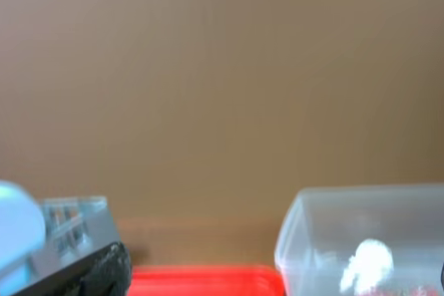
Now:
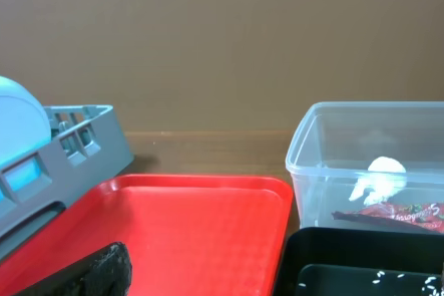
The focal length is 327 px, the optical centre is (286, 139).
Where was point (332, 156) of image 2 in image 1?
[320, 241]
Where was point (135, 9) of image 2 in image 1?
[132, 108]
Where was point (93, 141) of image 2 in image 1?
[86, 240]
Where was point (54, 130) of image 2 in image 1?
[48, 230]
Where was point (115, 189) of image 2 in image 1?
hidden
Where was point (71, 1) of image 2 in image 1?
[73, 103]
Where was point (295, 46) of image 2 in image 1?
[280, 136]
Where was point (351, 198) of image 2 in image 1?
[341, 289]
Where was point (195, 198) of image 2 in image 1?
[187, 293]
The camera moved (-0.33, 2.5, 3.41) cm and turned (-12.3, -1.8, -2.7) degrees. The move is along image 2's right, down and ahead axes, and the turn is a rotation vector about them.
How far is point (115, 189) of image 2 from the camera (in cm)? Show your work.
Match in image 1: hidden, so can't triangulate
Depth ≈ 48.7 cm
